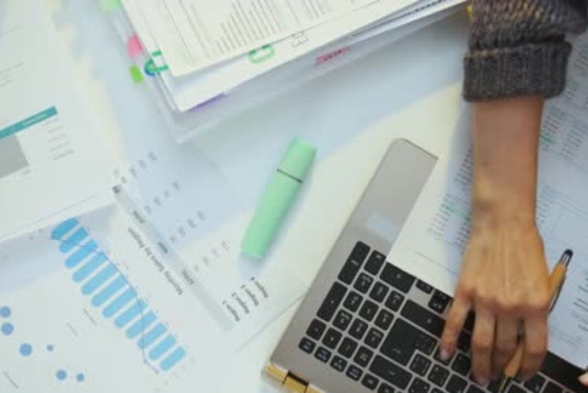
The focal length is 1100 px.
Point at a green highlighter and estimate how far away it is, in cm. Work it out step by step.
Location: (277, 199)
Opposite edges: (249, 256), (306, 143)
Apparent span = √((306 − 249)² + (256 − 143)²) = 127 px
Actual span ≈ 11.3 cm
Distance from the camera = focal length × actual span ÷ apparent span = 1100 × 11.3 ÷ 127 = 97.9 cm
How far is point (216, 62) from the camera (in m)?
0.947
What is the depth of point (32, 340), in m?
0.978
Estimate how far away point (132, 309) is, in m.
0.985
